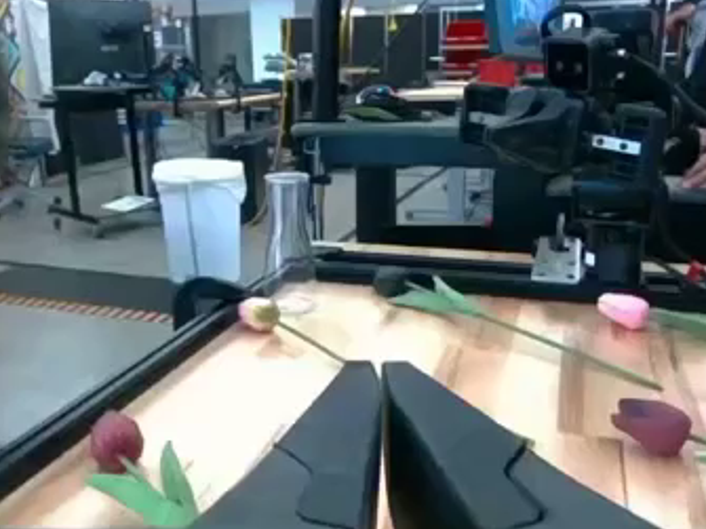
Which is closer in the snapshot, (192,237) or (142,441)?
(142,441)

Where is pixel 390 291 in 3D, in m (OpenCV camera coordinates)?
(0.040, 0.030, 0.759)

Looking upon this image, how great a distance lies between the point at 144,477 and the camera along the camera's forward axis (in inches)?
16.90

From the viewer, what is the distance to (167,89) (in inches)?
188.66

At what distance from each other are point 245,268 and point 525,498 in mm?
3594

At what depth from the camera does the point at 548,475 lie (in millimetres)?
69

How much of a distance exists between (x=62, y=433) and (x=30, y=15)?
592.9cm

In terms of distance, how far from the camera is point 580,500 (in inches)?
2.53

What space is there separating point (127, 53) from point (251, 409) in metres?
4.324

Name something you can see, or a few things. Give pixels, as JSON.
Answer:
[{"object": "clear glass vase", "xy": [285, 228]}]

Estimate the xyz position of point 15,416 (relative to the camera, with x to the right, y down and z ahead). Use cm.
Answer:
(-110.5, 49.6, 216.4)

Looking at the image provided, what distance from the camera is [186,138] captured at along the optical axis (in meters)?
5.462

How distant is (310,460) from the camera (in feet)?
0.233

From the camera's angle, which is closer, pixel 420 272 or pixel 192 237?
pixel 420 272

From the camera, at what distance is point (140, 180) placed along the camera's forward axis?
489.8 centimetres

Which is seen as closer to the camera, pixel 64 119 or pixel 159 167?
pixel 159 167

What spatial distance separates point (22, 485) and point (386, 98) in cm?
99.2

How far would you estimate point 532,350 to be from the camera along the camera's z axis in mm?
619
